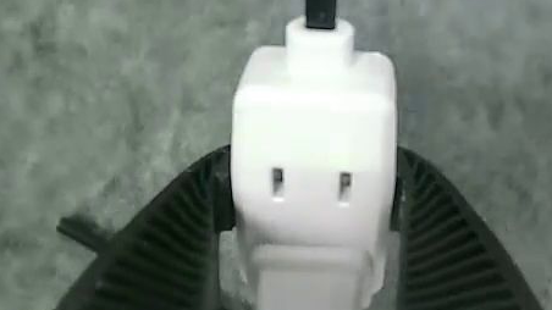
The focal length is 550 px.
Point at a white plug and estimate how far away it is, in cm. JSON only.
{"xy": [309, 165], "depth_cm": 11.0}
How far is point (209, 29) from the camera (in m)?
0.139
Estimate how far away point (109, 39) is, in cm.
13.4
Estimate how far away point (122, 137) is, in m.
0.133
